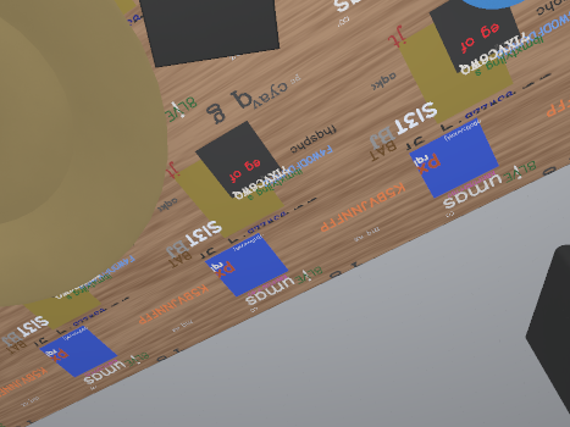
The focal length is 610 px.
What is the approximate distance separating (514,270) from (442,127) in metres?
1.116

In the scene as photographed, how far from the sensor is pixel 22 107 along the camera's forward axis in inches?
13.20

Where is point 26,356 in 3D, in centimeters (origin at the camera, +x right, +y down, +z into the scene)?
(-19.6, 10.9, 45.4)

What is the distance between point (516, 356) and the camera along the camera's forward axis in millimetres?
1563

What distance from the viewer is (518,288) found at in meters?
1.427

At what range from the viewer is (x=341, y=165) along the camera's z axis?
0.380m

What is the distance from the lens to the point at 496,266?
4.536 ft

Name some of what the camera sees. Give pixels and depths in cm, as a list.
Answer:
- plate (21,121): 34.0 cm

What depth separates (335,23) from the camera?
32.9 centimetres

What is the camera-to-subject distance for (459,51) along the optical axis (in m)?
0.345

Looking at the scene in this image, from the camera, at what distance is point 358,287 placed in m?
1.385

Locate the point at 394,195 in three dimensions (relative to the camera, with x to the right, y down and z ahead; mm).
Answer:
(70, -11, 397)

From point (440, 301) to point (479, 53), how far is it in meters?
1.150
